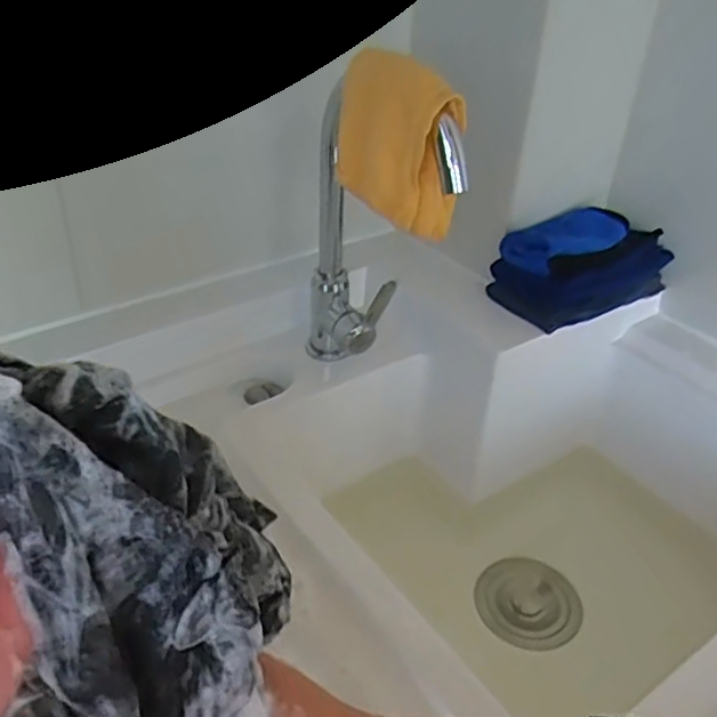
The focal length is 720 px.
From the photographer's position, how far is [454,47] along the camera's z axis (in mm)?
749

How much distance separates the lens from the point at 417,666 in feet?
1.599

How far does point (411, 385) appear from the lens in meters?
0.808

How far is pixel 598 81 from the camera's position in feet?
2.549

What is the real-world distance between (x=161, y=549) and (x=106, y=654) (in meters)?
0.038

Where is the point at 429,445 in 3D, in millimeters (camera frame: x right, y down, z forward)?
(80, 98, 808)

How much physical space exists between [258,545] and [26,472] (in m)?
0.119

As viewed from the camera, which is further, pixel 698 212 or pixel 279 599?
pixel 698 212

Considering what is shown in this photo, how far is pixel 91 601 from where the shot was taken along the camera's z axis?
0.759ft

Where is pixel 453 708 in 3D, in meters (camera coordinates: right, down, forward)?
(0.062, 0.228, 0.466)

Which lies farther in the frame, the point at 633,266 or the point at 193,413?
the point at 633,266

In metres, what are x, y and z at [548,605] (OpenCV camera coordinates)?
(0.200, 0.260, 0.754)

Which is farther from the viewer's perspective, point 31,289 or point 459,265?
point 459,265

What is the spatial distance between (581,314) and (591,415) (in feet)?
0.679

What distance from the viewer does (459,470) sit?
0.800m

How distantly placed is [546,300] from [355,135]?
293 mm

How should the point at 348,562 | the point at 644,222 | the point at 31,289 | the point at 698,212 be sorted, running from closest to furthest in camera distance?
the point at 348,562 → the point at 31,289 → the point at 698,212 → the point at 644,222

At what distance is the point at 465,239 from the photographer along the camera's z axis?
2.655 ft

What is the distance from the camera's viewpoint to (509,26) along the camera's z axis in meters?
0.692

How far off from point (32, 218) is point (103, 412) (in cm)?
48.1

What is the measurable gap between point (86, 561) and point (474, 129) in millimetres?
654

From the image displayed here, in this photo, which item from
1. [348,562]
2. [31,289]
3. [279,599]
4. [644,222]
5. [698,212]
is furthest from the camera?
[644,222]

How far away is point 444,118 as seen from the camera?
1.733 ft
